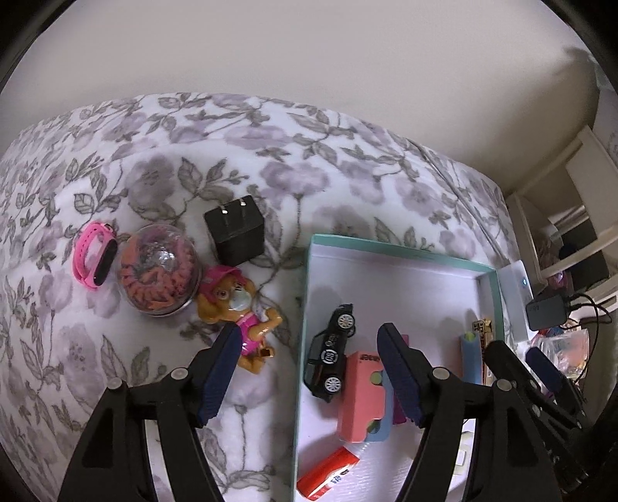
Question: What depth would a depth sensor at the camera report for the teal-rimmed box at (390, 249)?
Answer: ~19.7 centimeters

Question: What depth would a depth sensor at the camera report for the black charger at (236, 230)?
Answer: ~14.9 centimeters

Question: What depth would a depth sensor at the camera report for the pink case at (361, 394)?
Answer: ~14.4 centimeters

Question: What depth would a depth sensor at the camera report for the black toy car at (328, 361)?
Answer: ~14.7 centimeters

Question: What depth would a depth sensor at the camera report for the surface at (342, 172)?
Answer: ~25.0 centimeters

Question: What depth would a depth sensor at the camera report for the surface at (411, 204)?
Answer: ~25.7 centimeters

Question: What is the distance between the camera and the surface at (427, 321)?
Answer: ~20.5 centimeters

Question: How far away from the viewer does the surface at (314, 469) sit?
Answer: ~12.7 centimeters

